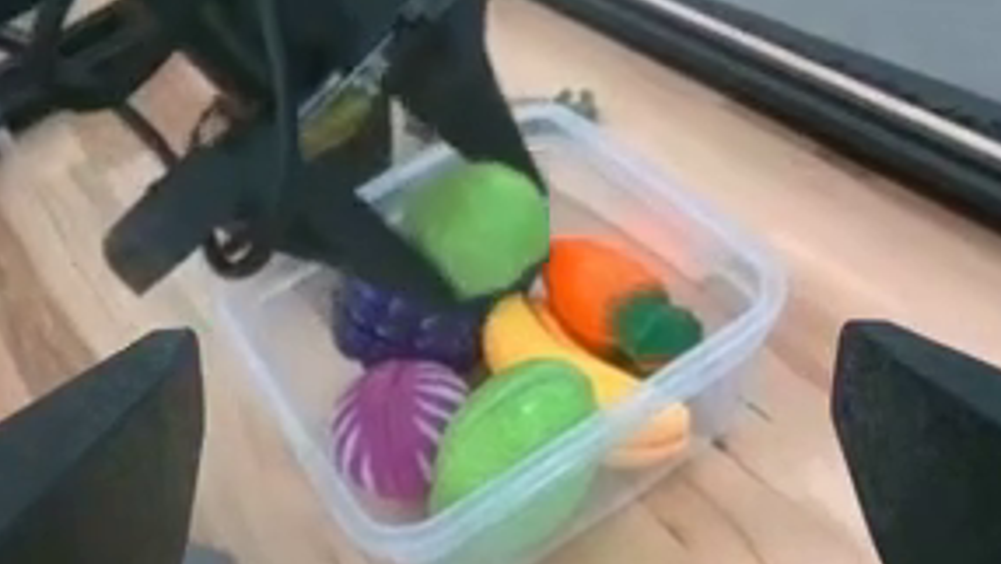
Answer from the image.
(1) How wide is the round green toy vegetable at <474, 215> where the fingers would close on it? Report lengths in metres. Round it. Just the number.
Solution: 0.05
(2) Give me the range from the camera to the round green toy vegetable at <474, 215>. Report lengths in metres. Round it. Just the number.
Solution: 0.38
